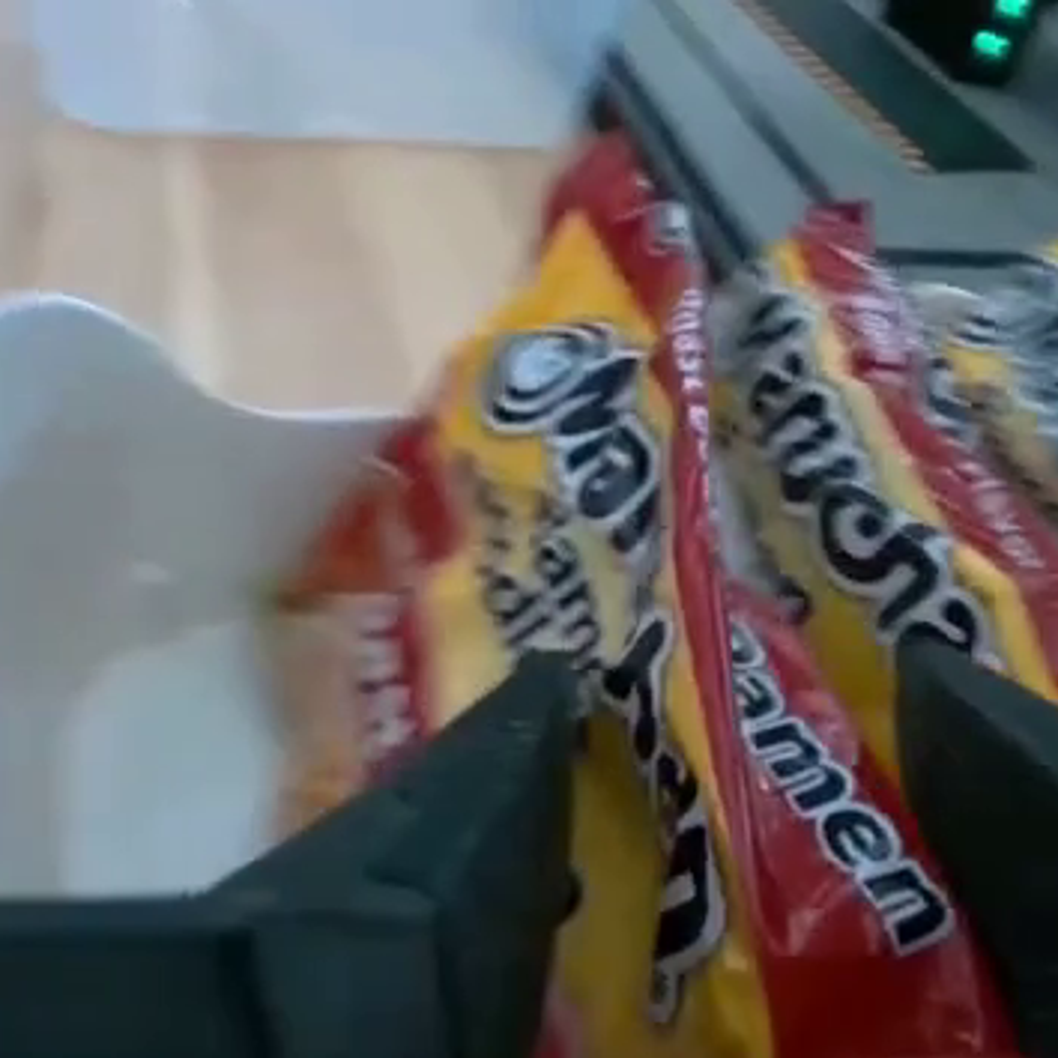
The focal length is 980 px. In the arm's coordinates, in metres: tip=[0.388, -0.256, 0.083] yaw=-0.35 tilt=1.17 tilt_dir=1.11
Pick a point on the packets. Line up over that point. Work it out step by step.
Packets: at (817, 569)
Where the gripper would land: (728, 702)
Error right in the picture ≈ 0.010 m
Error up in the picture ≈ 0.017 m
Picture right, in the arm's axes = (cos(yaw), sin(yaw)) = (cos(-0.35), sin(-0.35)) = (0.939, -0.343)
Picture up, in the arm's axes = (-sin(yaw), cos(yaw)) = (0.343, 0.939)
Move = error right * picture right + error up * picture up = 0.010 * (0.939, -0.343) + 0.017 * (0.343, 0.939) = (0.015, 0.013) m
Goal = tip + move = (0.388, -0.256) + (0.015, 0.013) = (0.403, -0.243) m
Length of the move = sqrt(0.015^2 + 0.013^2) = 0.01985 m
Lined up before the move (within 0.02 m)? 0.01985 < 0.02, so yes
